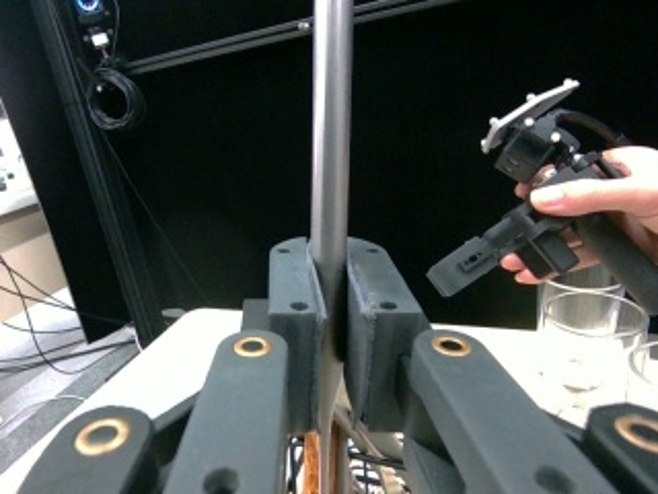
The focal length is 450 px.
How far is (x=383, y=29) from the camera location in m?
1.075

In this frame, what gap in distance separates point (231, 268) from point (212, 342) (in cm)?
92.3

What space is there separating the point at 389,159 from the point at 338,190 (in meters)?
1.117

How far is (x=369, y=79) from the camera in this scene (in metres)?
1.123

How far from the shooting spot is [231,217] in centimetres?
139.6

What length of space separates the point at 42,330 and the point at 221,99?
1.603m

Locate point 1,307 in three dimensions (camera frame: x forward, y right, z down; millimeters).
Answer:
(1450, -1147, 212)

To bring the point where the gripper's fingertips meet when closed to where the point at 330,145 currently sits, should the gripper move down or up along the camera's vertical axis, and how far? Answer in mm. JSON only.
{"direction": "up", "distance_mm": 29}

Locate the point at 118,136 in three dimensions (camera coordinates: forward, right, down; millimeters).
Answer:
(1403, -693, -362)

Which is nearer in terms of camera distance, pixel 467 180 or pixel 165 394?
pixel 165 394

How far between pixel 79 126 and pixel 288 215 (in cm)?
70.9

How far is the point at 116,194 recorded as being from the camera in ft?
4.638

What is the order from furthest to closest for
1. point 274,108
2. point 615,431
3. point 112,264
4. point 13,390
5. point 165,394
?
point 13,390 > point 112,264 > point 274,108 > point 165,394 > point 615,431

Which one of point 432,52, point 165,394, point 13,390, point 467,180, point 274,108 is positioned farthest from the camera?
point 13,390

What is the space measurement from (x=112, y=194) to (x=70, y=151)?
0.589 ft

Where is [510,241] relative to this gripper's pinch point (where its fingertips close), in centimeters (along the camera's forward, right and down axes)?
(18.9, 11.9, -1.1)

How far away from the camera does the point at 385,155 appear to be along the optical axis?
3.872 ft

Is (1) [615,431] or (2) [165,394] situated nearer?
(1) [615,431]

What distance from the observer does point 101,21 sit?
1228mm

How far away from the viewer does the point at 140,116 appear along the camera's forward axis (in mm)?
1320

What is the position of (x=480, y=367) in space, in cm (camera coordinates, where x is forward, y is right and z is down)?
(6.9, 2.3, 1.8)

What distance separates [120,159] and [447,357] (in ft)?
5.140

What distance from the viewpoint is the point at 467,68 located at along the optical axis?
1055 mm

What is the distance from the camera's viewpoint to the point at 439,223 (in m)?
1.202

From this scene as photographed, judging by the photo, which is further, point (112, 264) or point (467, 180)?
point (112, 264)

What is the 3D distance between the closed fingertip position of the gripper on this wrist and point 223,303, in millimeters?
1487

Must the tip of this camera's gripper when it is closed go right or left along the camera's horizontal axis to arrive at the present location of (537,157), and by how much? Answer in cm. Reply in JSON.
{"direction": "right", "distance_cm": 14.5}
